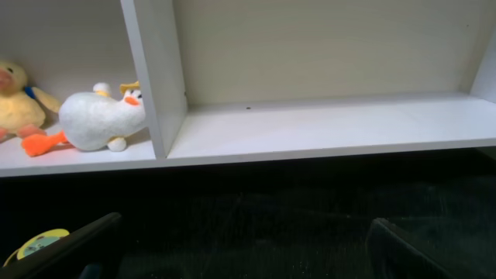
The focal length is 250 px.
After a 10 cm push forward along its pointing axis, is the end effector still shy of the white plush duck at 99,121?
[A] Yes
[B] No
[A]
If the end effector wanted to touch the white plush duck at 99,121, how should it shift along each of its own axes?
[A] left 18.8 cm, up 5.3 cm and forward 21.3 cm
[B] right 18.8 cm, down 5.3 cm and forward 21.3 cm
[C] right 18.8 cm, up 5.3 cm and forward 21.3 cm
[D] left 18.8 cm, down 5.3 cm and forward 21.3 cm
[D]
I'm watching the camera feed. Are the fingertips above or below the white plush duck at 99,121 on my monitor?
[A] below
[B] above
[A]
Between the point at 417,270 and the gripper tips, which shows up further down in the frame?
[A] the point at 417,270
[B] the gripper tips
[A]
